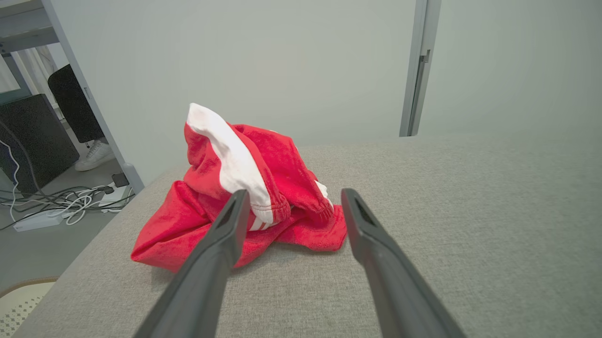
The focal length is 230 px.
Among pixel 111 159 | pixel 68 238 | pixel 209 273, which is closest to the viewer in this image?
pixel 209 273

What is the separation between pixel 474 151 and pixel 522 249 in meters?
0.22

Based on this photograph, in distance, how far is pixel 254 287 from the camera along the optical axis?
0.680 ft

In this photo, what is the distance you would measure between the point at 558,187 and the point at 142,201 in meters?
0.60

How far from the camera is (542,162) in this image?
1.097 feet

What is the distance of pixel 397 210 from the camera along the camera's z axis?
0.27 metres

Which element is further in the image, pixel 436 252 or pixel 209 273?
pixel 436 252

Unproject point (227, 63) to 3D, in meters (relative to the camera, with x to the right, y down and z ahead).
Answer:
(-0.209, -0.333, 0.654)

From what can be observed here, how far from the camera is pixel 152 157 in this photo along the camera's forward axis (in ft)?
2.63

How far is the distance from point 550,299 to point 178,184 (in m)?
0.36

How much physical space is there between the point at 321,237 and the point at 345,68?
0.59m

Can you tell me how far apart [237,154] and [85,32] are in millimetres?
765

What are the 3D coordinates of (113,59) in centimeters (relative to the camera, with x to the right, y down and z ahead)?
(-53.3, -34.2, 63.2)

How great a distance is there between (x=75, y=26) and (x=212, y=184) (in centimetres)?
77.7

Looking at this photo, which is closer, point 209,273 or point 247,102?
point 209,273

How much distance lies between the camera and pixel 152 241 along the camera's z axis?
0.20 m

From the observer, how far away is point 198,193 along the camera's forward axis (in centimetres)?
23.0

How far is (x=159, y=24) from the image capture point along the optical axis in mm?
597

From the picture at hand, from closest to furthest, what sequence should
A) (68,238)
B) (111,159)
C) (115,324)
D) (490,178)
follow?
(115,324)
(490,178)
(68,238)
(111,159)

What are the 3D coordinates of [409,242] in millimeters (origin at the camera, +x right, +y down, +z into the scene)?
(109, 64, 229)

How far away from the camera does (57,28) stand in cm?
57.2

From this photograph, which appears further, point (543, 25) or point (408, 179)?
point (543, 25)

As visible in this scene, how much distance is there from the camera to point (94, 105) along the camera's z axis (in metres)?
0.69
